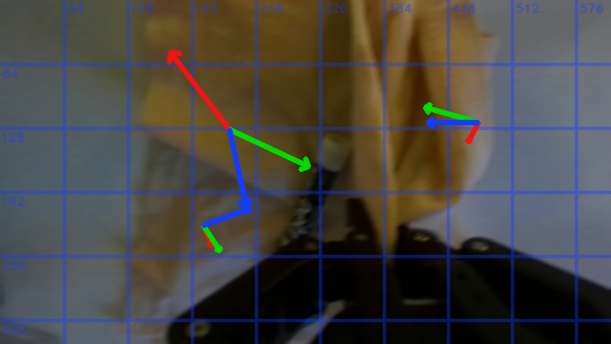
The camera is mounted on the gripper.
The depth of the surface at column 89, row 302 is 0.358 m.
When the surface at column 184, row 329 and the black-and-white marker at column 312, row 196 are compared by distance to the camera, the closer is the surface at column 184, row 329.
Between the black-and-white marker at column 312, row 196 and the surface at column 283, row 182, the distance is 0.024 m.
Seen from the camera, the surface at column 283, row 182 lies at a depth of 0.230 m.
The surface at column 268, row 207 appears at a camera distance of 0.246 m.
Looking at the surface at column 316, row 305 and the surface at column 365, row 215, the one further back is the surface at column 365, row 215.
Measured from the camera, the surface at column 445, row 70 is 0.159 m away.
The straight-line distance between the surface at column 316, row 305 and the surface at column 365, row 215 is 0.044 m.
